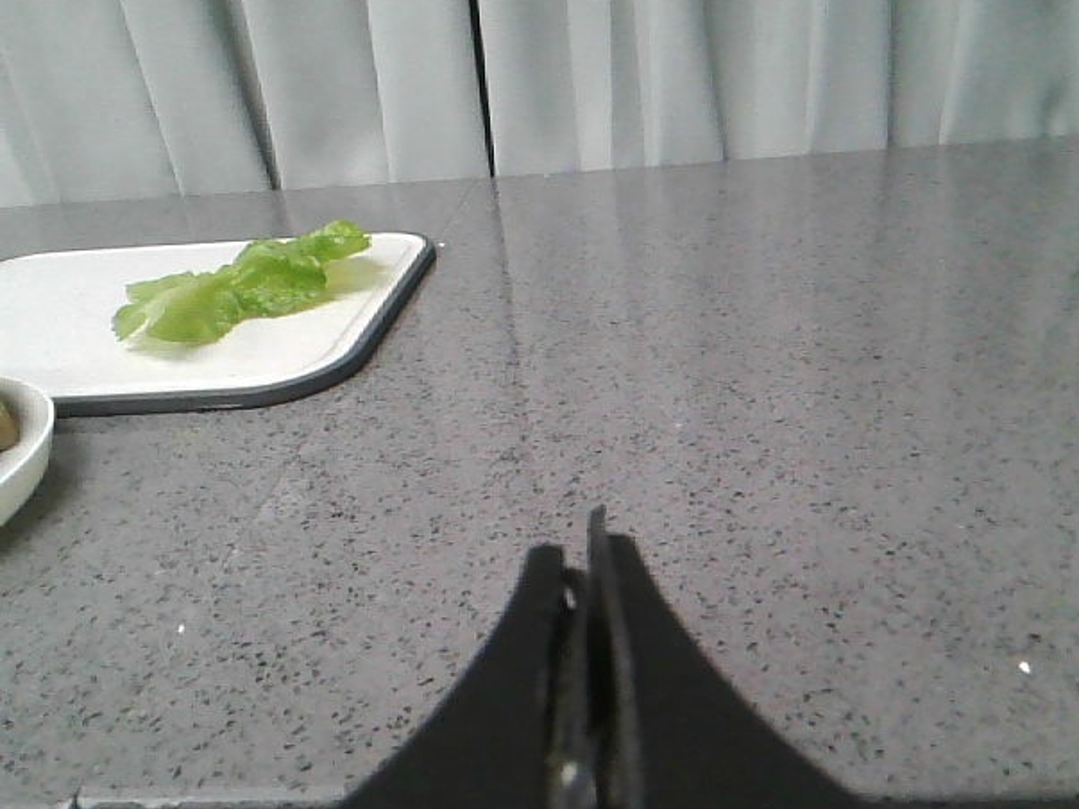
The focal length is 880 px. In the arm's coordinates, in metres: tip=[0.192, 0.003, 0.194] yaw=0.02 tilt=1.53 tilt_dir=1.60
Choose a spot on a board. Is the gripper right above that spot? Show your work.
Board: pixel (72, 335)
Where the gripper would land: below the image
Gap right in the image ≈ -0.275 m
Gap up in the image ≈ 0.342 m
Image right, in the arm's axes = (cos(yaw), sin(yaw)) = (cos(0.02), sin(0.02)) = (1.000, 0.020)
Image up, in the arm's axes = (-sin(yaw), cos(yaw)) = (-0.020, 1.000)
Move = gap right · image right + gap up · image up = -0.275 · (1.000, 0.020) + 0.342 · (-0.020, 1.000) = (-0.282, 0.337) m
Target = tip + move = (0.192, 0.003) + (-0.282, 0.337) = (-0.090, 0.340) m
Length of the move = √((-0.282)² + 0.337²) = 0.439 m
Lined up (within 0.02 m)? 0.439 ≥ 0.02, so no
